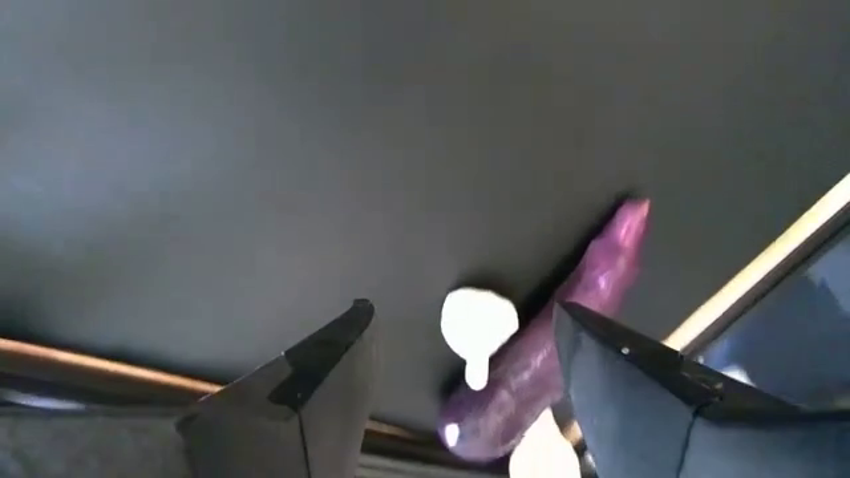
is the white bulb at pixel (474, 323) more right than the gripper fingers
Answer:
yes
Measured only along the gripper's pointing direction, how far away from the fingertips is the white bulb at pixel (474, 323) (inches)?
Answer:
About 3.4 in along the axis.
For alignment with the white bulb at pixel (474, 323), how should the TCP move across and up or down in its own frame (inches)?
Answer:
Move the gripper 0.5 in to the right and 2.0 in down.
